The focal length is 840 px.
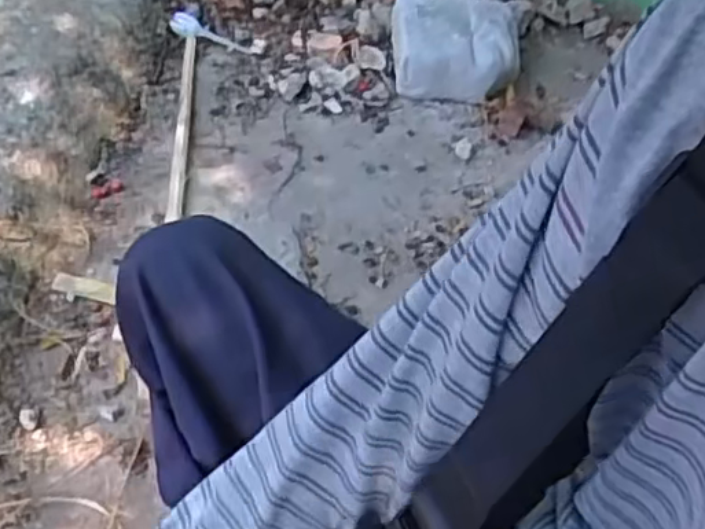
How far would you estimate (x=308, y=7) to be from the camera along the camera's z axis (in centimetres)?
164.0

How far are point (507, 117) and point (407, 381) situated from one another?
3.801 feet

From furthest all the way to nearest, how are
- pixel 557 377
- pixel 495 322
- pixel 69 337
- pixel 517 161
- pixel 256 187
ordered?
pixel 517 161 > pixel 256 187 > pixel 69 337 > pixel 495 322 > pixel 557 377

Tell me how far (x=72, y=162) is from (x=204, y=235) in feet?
2.206

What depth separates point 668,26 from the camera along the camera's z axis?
1.039ft

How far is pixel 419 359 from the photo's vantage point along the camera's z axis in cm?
46.3

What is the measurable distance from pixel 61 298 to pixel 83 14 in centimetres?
57.4

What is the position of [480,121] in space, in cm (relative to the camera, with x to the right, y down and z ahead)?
(23.5, -26.3, 154.0)

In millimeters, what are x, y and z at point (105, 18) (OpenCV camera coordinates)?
(-429, -427, 1447)

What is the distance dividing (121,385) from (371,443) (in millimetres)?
646

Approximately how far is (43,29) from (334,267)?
0.622m

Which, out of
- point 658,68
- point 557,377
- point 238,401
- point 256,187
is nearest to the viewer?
point 658,68

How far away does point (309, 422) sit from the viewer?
0.514m

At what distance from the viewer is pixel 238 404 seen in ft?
2.100

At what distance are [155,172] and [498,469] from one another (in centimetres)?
106.6

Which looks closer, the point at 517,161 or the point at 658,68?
the point at 658,68

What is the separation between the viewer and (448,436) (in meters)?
0.452

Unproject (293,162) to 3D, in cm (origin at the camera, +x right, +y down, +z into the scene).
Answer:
(-9.9, -17.0, 139.6)

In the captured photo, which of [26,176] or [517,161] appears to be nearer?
[26,176]

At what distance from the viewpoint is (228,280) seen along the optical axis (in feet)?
2.140

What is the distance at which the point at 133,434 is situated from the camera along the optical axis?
1.023m

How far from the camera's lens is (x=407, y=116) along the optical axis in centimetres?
152.5

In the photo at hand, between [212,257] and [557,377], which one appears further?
[212,257]
